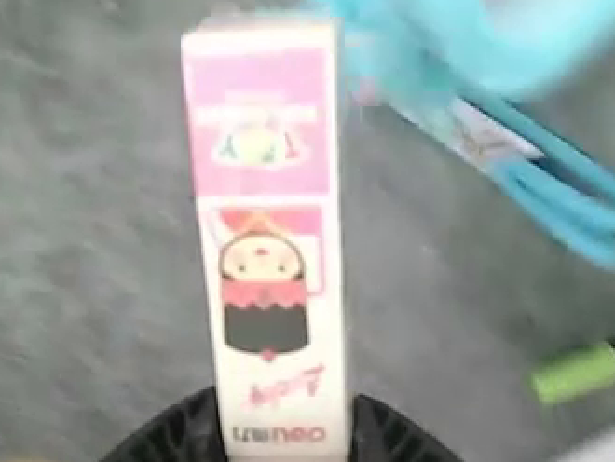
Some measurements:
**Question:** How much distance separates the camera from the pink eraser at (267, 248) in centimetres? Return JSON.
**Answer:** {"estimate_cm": 11.1}

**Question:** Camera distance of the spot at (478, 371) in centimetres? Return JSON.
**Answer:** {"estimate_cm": 24.7}

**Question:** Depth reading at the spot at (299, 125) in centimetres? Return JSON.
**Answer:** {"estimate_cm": 10.5}

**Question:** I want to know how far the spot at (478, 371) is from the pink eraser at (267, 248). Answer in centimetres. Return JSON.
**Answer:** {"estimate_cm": 15.3}

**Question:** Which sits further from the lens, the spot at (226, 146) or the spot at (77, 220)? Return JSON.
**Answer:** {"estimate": "spot at (77, 220)"}

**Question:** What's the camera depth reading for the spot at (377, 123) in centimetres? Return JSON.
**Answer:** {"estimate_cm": 23.1}

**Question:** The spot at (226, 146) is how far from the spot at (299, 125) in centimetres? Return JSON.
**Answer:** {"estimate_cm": 0.9}

